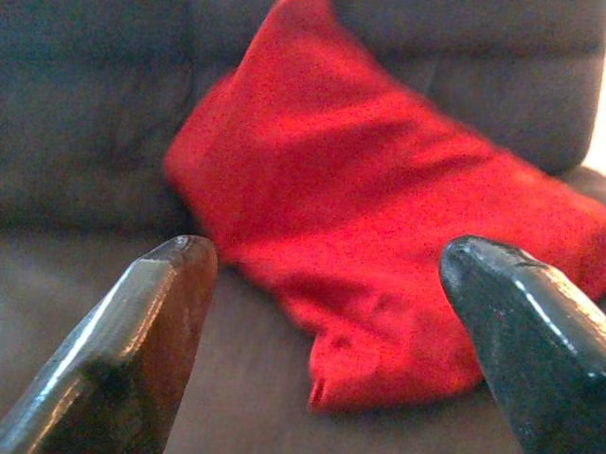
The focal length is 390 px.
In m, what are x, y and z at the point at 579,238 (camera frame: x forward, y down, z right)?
(0.386, 0.010, 0.277)

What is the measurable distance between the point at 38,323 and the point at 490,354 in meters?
0.52

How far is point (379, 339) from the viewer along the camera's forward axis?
1.194 feet

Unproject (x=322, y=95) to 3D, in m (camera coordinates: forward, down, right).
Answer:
(0.524, -0.184, 0.021)

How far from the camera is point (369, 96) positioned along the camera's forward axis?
1.700ft

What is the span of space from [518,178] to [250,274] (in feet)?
1.14

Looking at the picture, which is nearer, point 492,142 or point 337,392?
point 337,392

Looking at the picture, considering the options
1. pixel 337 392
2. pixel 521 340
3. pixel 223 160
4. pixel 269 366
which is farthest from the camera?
pixel 223 160

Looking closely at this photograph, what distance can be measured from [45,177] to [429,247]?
651mm

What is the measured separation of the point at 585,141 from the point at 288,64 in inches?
19.60

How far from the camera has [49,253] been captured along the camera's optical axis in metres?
0.60

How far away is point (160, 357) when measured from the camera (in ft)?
0.21

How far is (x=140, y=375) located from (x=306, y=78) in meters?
0.53

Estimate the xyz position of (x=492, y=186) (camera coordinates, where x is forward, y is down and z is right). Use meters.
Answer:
(0.442, -0.049, 0.215)

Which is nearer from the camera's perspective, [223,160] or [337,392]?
[337,392]

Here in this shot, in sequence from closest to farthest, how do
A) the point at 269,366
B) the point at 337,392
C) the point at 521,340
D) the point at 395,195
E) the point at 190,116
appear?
1. the point at 521,340
2. the point at 337,392
3. the point at 269,366
4. the point at 395,195
5. the point at 190,116

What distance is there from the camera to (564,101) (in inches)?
23.13

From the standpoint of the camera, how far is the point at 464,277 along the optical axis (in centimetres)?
8.8

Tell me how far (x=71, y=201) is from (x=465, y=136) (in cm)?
64.5

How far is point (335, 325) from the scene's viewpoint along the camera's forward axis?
38.6cm

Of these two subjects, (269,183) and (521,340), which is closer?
(521,340)

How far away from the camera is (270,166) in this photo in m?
0.52

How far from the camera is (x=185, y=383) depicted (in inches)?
3.04
